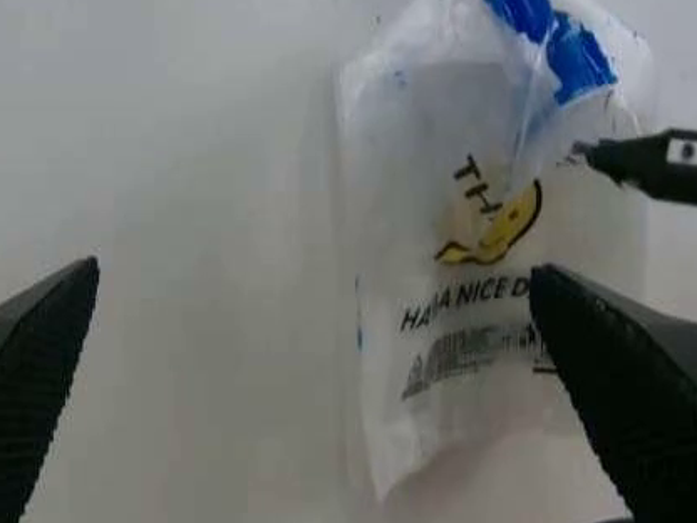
[request] Which of the point at (x=562, y=488) and the point at (x=208, y=344) is at the front, depth-wise?
[reply] the point at (x=208, y=344)
[request] Which of the point at (x=175, y=19) and the point at (x=567, y=200) is at the front, depth-wise?
[reply] the point at (x=175, y=19)
[request] Which of the point at (x=44, y=98) and the point at (x=79, y=295) is at the front, depth-wise?
[reply] the point at (x=79, y=295)
[request] What's the range from the camera to the point at (x=399, y=468) (inches)?
[reply] roughly 21.3 inches
